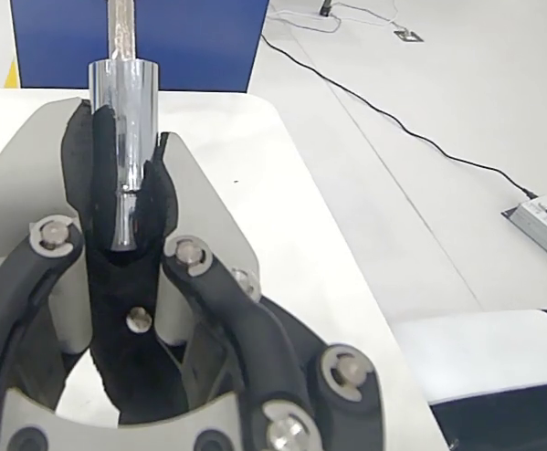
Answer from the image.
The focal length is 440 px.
In camera coordinates, the lock at (122,128) has a depth of 104mm.
Measured from the camera, the point at (153,152) is 111mm away.
In this photo, of the point at (457,249) and the point at (318,90), the one closer to the camera is the point at (457,249).
The Euclidean distance from the lock at (122,128) to the point at (457,249) measures 1526mm.
